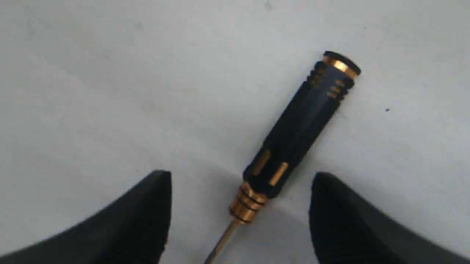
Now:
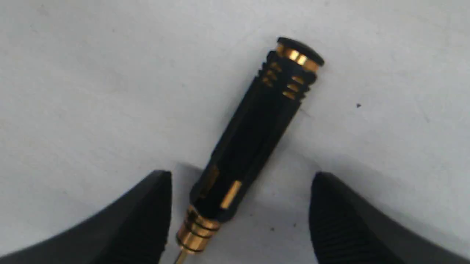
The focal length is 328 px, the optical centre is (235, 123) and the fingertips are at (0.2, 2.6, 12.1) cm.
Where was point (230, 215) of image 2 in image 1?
[276, 192]
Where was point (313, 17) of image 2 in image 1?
[352, 38]
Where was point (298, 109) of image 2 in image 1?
[337, 109]
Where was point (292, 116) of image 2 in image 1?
[333, 113]
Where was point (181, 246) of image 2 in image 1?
[233, 217]
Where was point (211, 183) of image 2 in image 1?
[263, 162]
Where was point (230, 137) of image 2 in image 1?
[280, 127]
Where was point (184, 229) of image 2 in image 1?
[236, 202]
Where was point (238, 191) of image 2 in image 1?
[284, 172]
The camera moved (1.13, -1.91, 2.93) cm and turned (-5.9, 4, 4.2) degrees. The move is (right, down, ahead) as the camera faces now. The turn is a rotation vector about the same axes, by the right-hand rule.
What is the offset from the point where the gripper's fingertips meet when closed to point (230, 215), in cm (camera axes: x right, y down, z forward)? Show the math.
Same point in image 1: (276, 192)
Lens distortion: small
With the camera's turn undone = (276, 192) rotated by (5.9, -4, -4.2) degrees = (256, 155)
Shift in y = 155 - 215 = -60 px
Pixels from centre = 155 - 123 = 32 px
Depth = (focal length · move down - pixels from centre · move ahead) / shift = (328 · (-1.91) - 32 · 2.93) / (-60) = (-626.48 - 93.76) / (-60) = -720.24 / (-60) = 12.0 cm
Right of the camera = (x - centre x) · depth / focal length = (230 - 235) · 12.0 / 328 = -0.2 cm
Down from the camera = (y - centre y) · depth / focal length = (215 - 123) · 12.0 / 328 = 3.4 cm
Offset = (right, down, depth) - fingertips = (-0.2, 3.4, 12.0) - (0.2, 2.6, 12.1) = (-0.4, 0.8, -0.1) cm
Between the fingers? yes
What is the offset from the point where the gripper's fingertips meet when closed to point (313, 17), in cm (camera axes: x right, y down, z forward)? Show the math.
Same point in image 1: (352, 38)
Lens distortion: small
With the camera's turn undone = (352, 38) rotated by (5.9, -4, -4.2) degrees = (322, -5)
Shift in y = -5 - 17 = -22 px
Pixels from centre = -5 - 123 = -128 px
Depth = (focal length · move down - pixels from centre · move ahead) / shift = (328 · (-1.91) - (-128) · 2.93) / (-22) = (-626.48 - (-375.04)) / (-22) = -251.44 / (-22) = 11.4 cm
Right of the camera = (x - centre x) · depth / focal length = (313 - 235) · 11.4 / 328 = 2.7 cm
Down from the camera = (y - centre y) · depth / focal length = (17 - 123) · 11.4 / 328 = -3.7 cm
Offset = (right, down, depth) - fingertips = (2.7, -3.7, 11.4) - (0.2, 2.6, 12.1) = (2.5, -6.3, -0.7) cm
Between the fingers? no
